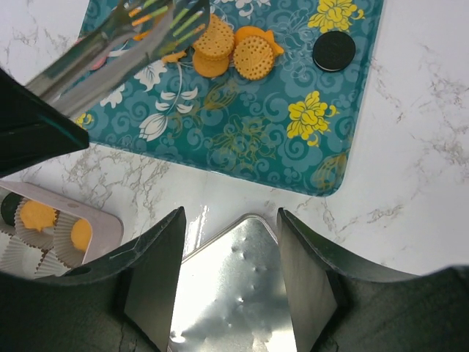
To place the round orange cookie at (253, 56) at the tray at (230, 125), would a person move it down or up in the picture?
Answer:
down
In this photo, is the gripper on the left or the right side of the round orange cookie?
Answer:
left
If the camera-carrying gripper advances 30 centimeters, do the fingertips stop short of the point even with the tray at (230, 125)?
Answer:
Nope
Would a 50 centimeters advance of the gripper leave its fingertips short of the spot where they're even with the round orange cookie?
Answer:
Nope
